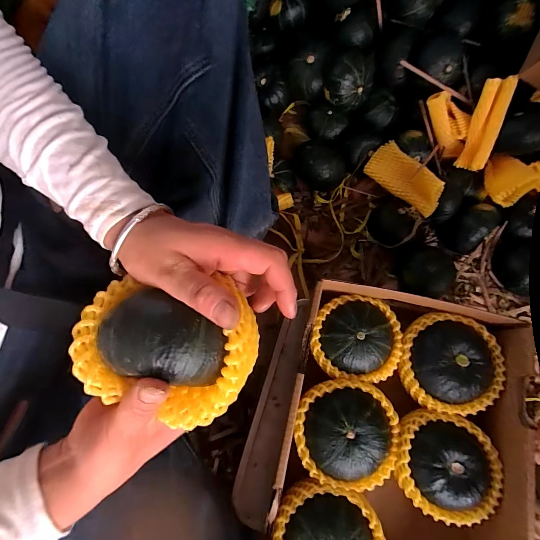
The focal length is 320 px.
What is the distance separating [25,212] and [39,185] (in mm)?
78

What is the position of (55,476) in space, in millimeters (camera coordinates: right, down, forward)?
(-150, 144, 222)

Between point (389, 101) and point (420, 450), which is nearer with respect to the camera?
point (420, 450)

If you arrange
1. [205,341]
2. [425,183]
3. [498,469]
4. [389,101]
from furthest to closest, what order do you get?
1. [389,101]
2. [425,183]
3. [498,469]
4. [205,341]

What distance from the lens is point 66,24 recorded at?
281mm

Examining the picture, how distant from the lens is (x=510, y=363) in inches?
15.00

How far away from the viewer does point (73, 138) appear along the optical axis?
0.229 metres

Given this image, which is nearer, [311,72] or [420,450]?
[420,450]

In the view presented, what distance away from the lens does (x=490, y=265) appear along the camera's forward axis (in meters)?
0.560

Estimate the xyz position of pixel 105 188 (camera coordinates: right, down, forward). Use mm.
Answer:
(-116, -57, 223)

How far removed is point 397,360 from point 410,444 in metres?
0.093

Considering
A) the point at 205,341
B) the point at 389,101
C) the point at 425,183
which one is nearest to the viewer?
the point at 205,341

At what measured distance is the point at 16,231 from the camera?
11.33 inches

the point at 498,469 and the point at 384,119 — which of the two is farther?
the point at 384,119

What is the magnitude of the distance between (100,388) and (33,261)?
0.483 ft

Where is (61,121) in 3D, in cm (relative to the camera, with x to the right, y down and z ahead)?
(-15.3, -10.9, 23.3)

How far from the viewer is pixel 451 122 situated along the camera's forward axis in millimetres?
550

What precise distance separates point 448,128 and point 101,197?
0.566 meters

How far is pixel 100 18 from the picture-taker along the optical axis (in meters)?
0.283

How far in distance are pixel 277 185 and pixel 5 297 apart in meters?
0.418

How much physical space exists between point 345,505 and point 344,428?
0.261 feet

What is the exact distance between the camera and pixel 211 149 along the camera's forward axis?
0.369m

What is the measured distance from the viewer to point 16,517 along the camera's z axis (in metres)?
0.209
